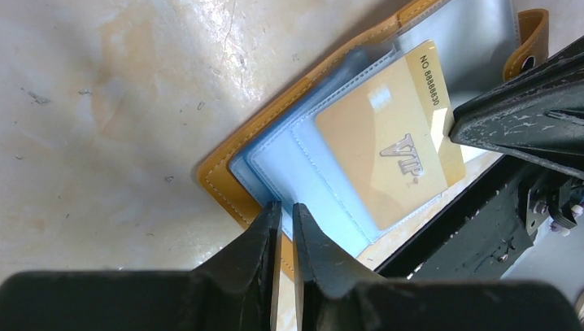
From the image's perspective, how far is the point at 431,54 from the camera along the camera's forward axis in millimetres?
142

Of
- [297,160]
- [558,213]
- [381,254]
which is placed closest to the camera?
[297,160]

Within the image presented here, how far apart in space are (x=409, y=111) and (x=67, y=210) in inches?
5.28

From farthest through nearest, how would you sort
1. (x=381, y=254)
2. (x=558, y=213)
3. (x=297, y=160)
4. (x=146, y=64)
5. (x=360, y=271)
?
(x=558, y=213) → (x=381, y=254) → (x=297, y=160) → (x=146, y=64) → (x=360, y=271)

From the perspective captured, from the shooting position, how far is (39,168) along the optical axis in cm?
10.1

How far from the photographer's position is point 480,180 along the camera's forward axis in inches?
10.75

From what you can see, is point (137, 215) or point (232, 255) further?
point (137, 215)

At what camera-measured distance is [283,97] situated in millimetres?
135

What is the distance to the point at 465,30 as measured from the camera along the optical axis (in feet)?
0.491

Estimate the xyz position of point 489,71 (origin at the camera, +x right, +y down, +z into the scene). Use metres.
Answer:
(0.092, -0.044, 0.164)

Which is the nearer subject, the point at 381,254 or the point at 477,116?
the point at 477,116

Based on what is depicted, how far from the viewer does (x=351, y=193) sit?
0.533 ft

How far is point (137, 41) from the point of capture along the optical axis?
0.339 feet

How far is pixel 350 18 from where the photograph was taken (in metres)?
0.142

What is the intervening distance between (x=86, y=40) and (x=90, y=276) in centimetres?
8.7

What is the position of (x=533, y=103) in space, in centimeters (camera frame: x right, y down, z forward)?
(9.6, -2.5, 14.0)

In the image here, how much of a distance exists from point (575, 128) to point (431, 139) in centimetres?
5.5

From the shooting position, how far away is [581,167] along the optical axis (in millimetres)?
153

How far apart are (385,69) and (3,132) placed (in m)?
0.128

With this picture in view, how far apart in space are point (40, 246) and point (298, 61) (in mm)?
109

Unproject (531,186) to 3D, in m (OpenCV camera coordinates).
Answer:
(0.196, 0.017, 0.289)

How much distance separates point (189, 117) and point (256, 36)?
0.037 m

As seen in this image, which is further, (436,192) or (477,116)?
(436,192)
